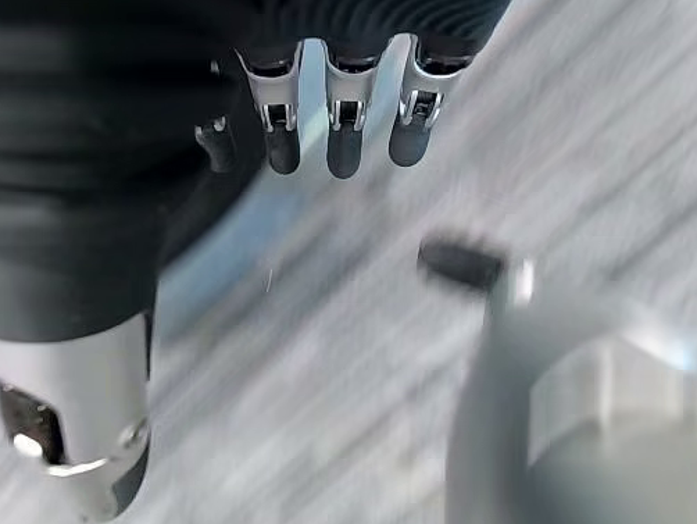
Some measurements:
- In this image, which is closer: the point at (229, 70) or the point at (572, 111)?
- The point at (229, 70)
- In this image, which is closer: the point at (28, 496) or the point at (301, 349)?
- The point at (301, 349)
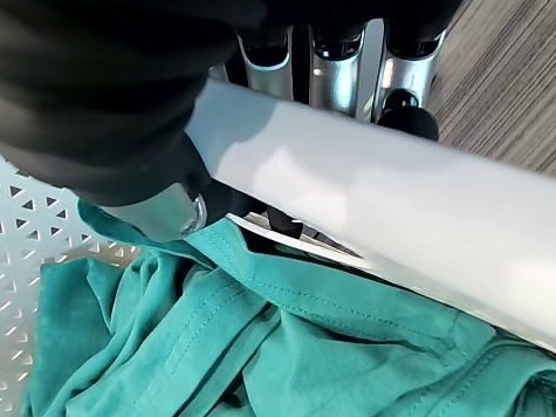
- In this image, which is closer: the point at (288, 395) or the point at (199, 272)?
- The point at (288, 395)
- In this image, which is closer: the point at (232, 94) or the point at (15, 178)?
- The point at (232, 94)
